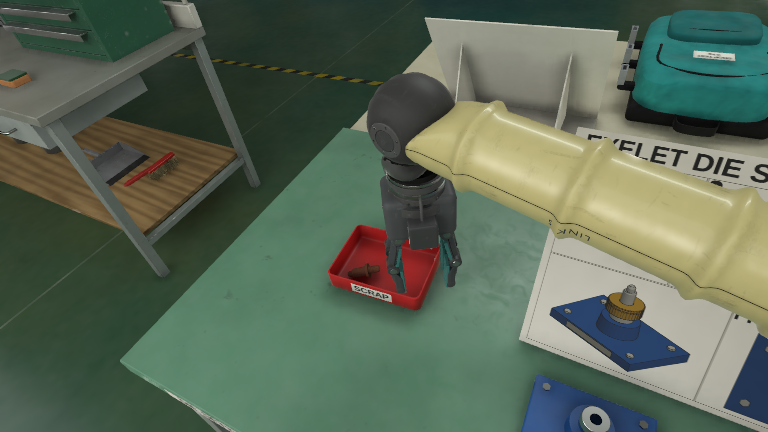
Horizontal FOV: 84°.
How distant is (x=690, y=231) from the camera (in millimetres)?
271

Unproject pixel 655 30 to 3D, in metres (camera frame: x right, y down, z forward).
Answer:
(0.672, -0.459, 1.063)

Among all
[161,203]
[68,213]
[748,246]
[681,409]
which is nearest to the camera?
[748,246]

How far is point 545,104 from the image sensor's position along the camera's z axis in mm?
1022

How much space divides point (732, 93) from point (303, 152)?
1980mm

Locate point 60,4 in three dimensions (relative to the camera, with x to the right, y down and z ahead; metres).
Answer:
(-1.108, -0.724, 1.470)

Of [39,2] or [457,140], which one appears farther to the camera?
[39,2]

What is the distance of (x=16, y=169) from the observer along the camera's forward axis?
225.7cm

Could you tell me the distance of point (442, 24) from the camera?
0.88 m

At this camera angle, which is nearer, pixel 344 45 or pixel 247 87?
pixel 247 87

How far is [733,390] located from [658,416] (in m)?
0.09

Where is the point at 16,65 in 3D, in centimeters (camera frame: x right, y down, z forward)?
(-141.4, -57.9, 165.2)

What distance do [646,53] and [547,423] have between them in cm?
89.0

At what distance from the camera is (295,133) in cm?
261.7

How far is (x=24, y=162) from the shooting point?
7.544ft

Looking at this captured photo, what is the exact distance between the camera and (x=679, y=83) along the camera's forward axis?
89.7 centimetres

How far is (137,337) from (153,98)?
215.5 cm

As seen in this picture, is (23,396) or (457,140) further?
(23,396)

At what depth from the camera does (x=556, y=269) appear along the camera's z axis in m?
0.56

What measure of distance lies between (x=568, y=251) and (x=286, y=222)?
52.1 cm

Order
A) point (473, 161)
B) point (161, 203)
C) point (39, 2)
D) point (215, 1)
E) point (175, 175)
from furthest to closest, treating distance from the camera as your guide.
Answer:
point (215, 1)
point (175, 175)
point (161, 203)
point (39, 2)
point (473, 161)

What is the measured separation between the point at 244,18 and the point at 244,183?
2700mm

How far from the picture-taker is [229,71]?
3.38 meters
